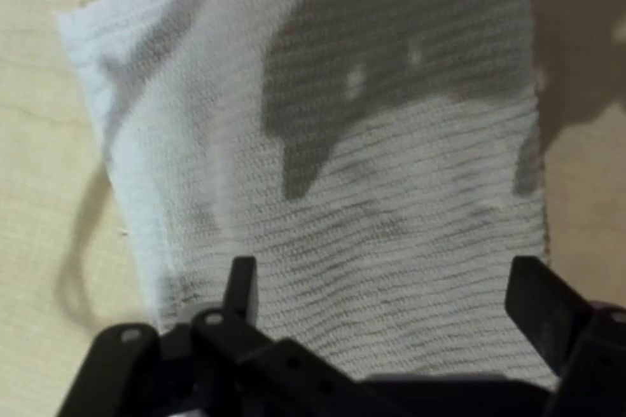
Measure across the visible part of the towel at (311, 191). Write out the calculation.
Actual span ≈ 19.5 cm
Endpoints: (114, 191), (542, 191)
Apparent span = 542 - 114 = 428 px
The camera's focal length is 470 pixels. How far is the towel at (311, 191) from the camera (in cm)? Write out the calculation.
Depth = focal length * actual span / apparent span = 470 * 19.5 / 428 = 21.4 cm
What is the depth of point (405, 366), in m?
0.227
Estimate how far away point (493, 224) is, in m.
0.212
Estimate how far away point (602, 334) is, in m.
0.102
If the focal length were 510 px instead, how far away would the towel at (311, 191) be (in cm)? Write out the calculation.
Depth = focal length * actual span / apparent span = 510 * 19.5 / 428 = 23.2 cm
